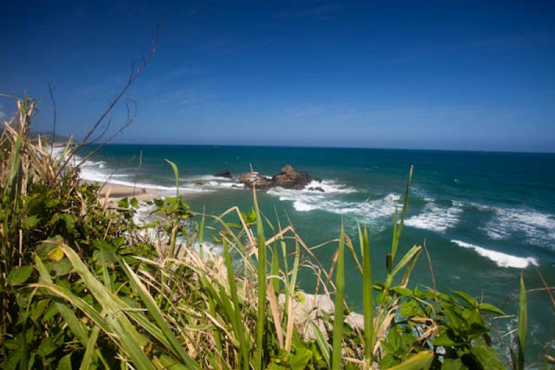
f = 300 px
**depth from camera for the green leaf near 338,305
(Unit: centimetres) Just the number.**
76.7

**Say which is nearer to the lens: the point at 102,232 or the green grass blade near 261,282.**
green grass blade near 261,282

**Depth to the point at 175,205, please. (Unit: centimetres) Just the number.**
92.3

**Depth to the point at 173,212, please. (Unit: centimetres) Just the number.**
92.1

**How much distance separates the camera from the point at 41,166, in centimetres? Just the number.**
90.1

